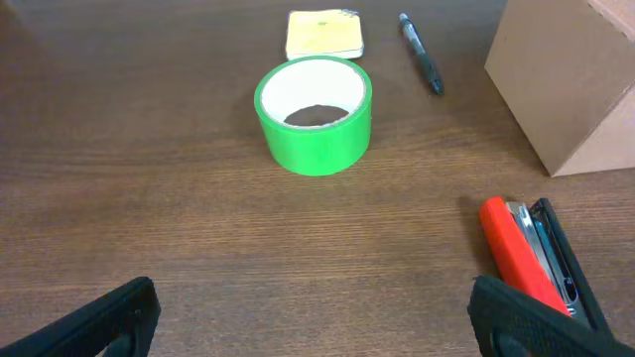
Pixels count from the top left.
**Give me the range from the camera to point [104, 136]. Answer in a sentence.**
Point [104, 136] is at a depth of 313 millimeters.

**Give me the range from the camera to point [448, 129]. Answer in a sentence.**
Point [448, 129] is at a depth of 272 millimeters.

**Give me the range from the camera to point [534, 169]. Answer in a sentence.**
Point [534, 169] is at a depth of 242 millimeters.

